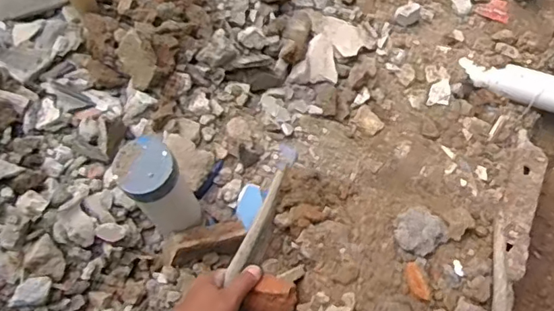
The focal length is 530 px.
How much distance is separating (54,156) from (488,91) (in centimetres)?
135.7

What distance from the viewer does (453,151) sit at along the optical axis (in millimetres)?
1617

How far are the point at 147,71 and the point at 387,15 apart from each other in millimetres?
883

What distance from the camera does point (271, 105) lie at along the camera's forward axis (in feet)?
5.146

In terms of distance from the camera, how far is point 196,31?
1.437m

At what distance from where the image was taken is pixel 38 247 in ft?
3.609

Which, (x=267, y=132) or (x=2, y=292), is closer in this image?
(x=2, y=292)

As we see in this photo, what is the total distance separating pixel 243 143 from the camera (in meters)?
1.442

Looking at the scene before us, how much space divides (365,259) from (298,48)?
107.7 cm

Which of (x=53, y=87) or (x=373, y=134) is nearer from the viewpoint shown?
(x=53, y=87)

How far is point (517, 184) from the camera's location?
155.2 centimetres

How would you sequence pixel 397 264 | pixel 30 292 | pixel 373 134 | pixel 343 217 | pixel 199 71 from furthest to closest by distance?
pixel 373 134, pixel 199 71, pixel 30 292, pixel 343 217, pixel 397 264

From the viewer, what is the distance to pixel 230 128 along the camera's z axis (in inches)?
56.57

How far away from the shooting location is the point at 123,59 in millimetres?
1365

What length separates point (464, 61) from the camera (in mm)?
1763

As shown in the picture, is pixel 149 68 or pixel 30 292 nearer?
pixel 30 292

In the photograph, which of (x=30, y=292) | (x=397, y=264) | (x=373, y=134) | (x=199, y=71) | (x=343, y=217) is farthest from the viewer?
(x=373, y=134)

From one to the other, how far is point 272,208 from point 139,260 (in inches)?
26.00

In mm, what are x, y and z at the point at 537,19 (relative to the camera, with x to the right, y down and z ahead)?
(920, -480, 1856)

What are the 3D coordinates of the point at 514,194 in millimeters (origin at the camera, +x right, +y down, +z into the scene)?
(696, 114, 1539)

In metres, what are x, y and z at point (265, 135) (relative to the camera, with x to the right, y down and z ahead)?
(-0.034, -0.057, 1.497)

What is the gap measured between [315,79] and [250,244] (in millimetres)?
1039

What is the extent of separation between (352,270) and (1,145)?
3.064 ft
